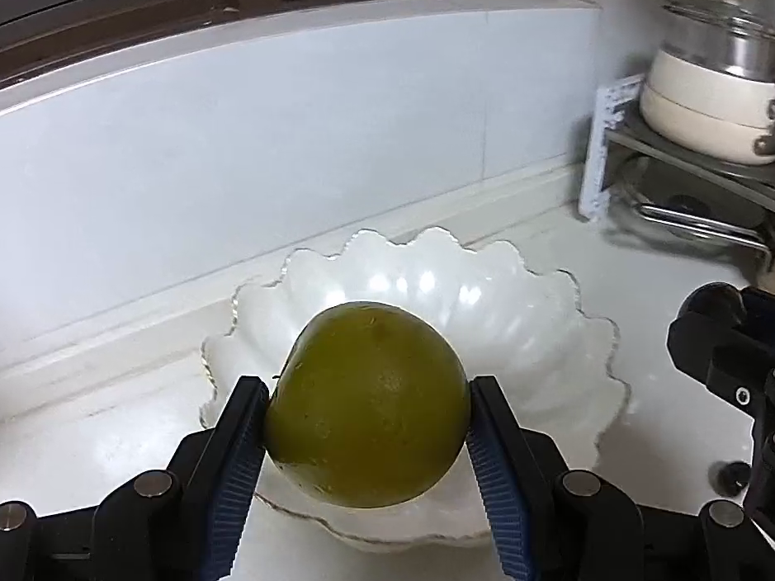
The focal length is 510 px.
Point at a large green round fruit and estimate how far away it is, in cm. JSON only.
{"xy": [368, 403], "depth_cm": 9.2}
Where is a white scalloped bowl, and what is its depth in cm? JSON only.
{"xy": [537, 292], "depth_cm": 39.0}
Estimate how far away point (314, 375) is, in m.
0.097
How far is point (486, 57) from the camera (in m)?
0.457
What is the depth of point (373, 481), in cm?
9.2
